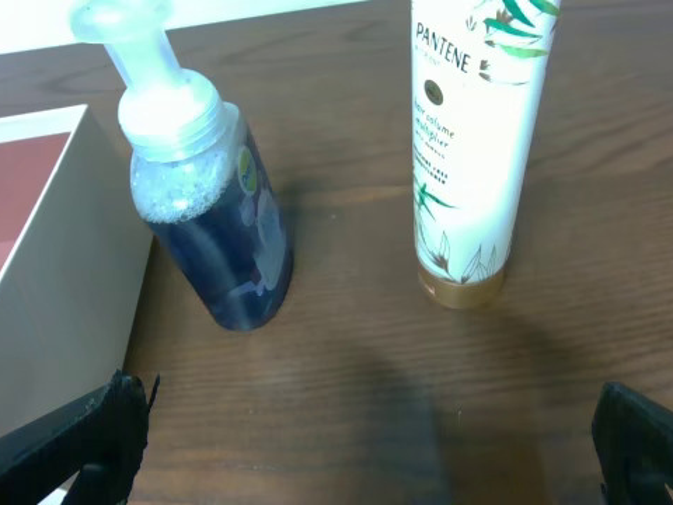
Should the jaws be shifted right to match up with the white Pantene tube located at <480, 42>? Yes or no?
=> Yes
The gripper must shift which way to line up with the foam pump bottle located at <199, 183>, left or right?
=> left
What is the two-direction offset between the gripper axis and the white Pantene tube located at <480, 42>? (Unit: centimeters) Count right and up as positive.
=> (3.4, 7.1)
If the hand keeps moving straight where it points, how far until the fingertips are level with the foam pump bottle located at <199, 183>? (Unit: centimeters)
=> 11.1
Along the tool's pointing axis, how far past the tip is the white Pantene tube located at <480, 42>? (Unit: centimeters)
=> 8.1
